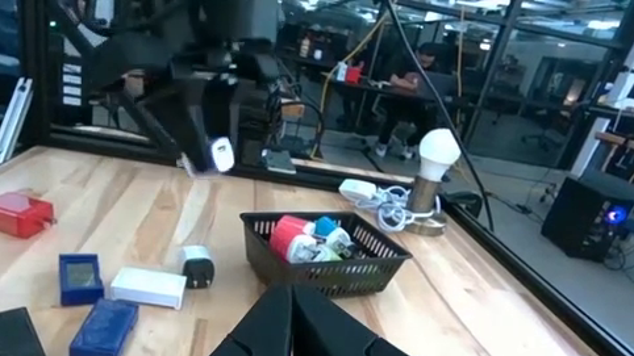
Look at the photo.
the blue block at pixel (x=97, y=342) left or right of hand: left
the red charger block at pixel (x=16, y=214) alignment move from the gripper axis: left: 261 mm / down: 76 mm
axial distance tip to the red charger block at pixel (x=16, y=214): 321 mm
